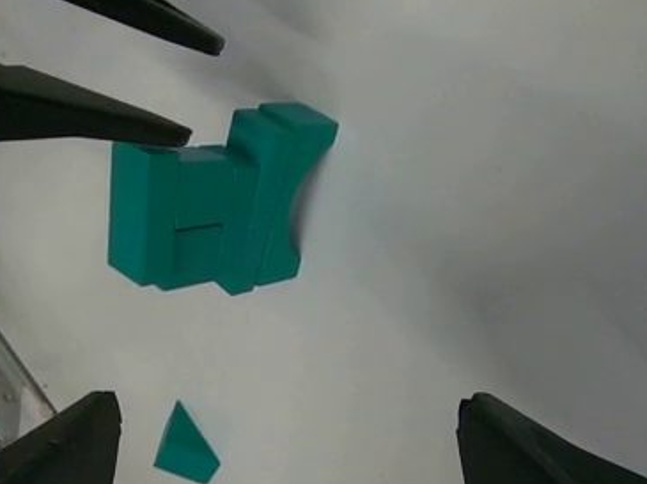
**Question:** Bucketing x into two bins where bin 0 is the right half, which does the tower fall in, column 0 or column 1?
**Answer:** column 1

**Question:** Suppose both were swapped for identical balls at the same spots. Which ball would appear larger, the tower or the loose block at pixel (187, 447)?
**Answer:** the tower

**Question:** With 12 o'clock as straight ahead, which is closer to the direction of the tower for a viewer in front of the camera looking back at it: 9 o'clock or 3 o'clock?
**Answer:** 3 o'clock

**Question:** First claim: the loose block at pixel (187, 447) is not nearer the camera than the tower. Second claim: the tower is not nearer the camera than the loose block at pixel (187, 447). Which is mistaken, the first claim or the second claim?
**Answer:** the second claim

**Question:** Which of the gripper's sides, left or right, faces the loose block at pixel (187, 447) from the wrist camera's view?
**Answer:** left

